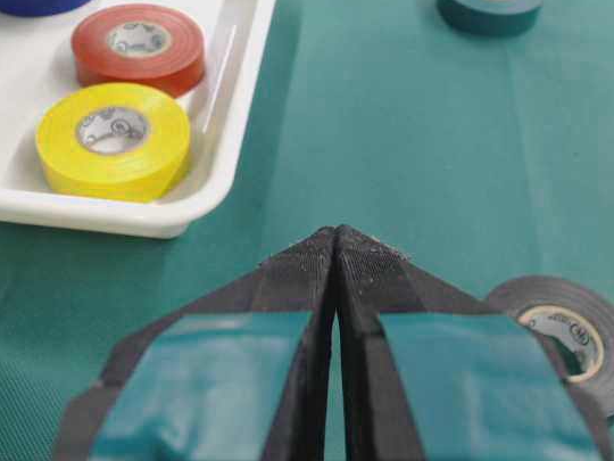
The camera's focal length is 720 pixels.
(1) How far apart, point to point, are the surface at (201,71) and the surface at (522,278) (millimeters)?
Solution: Roughly 202 millimeters in a straight line.
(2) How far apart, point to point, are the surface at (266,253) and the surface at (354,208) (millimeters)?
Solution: Roughly 50 millimeters in a straight line.
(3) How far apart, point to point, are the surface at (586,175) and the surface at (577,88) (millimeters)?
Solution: Roughly 77 millimeters in a straight line.
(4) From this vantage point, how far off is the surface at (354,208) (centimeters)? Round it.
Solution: Looks like 34 centimeters.
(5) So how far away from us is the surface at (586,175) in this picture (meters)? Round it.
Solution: Looks like 0.37 meters.
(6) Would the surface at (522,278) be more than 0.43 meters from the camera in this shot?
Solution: No.
